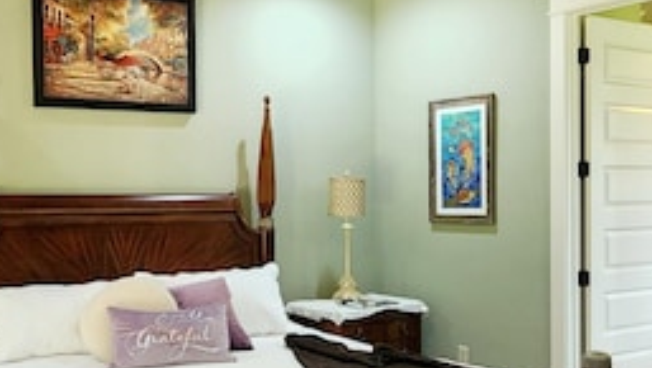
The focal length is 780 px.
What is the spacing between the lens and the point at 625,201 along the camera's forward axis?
483 cm

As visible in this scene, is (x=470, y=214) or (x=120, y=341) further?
(x=470, y=214)

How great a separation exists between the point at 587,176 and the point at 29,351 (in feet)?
10.4

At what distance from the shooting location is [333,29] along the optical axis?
5.30 m

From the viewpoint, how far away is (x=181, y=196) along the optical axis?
4.44 metres

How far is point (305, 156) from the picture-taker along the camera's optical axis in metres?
5.14

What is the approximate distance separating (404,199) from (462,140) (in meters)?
0.58

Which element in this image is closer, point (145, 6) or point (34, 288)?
point (34, 288)

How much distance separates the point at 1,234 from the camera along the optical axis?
3.70m

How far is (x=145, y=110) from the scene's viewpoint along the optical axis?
4.38 meters

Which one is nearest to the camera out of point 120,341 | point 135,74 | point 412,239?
point 120,341

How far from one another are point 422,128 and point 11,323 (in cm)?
294

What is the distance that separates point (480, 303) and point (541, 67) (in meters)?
1.42

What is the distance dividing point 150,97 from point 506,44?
210cm

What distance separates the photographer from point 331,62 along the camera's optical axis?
527 centimetres

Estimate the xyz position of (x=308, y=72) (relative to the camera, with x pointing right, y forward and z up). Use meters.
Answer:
(-0.14, 5.15, 0.73)

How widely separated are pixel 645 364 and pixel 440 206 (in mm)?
1476

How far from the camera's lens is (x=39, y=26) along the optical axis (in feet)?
12.9

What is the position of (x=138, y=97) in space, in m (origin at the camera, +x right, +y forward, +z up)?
(-1.08, 4.34, 0.50)

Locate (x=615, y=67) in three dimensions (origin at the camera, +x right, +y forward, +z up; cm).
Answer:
(159, 479, 65)

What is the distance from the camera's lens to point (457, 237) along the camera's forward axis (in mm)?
5025

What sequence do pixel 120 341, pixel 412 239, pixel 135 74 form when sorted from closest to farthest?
pixel 120 341 → pixel 135 74 → pixel 412 239
